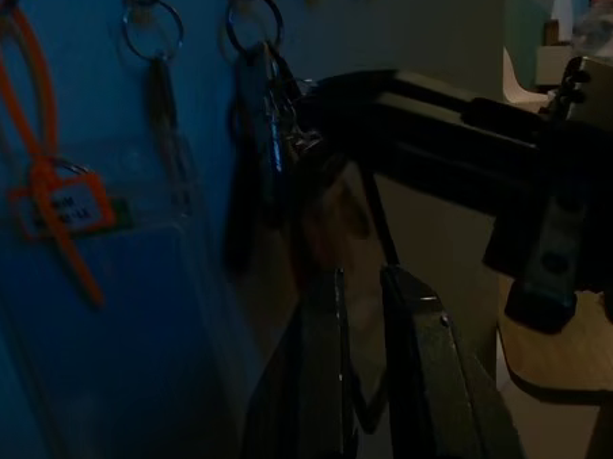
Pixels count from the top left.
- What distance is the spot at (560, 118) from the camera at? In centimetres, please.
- around 13.0 cm
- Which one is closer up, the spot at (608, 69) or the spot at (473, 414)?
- the spot at (473, 414)
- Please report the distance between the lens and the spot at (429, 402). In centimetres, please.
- around 7.3 cm
